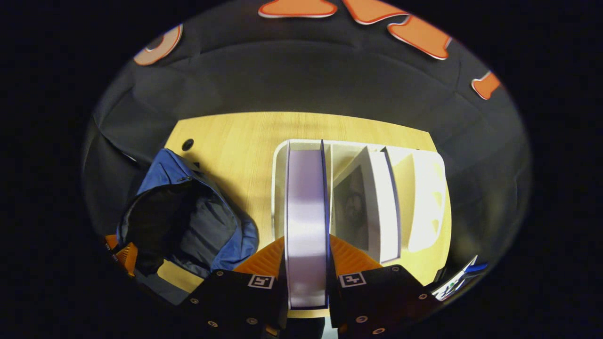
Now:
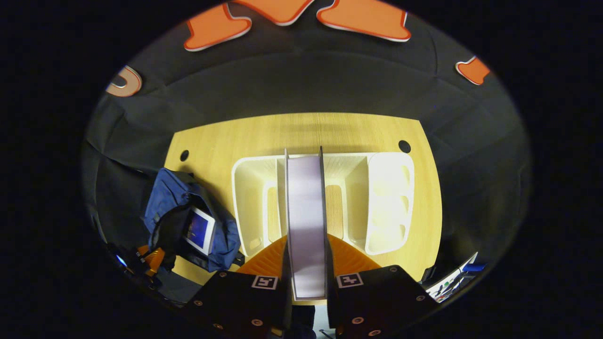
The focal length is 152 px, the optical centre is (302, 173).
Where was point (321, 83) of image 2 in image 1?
[361, 85]
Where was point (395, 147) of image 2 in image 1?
hidden
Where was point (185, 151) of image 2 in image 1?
[189, 140]
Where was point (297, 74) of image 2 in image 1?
[345, 72]
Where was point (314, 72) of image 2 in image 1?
[360, 73]
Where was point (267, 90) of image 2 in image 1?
[309, 82]
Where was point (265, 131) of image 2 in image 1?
[288, 127]
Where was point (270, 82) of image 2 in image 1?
[316, 73]
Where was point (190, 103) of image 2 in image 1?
[215, 82]
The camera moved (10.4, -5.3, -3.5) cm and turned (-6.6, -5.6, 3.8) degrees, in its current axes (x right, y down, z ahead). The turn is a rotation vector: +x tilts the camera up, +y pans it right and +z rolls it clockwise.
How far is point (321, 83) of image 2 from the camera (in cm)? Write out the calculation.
Match in image 1: (361, 85)
Lens distortion: too large to triangulate
Depth ≈ 26.8 cm
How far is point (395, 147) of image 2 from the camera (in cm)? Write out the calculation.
Match in image 1: hidden, so can't triangulate
Depth ≈ 39.8 cm
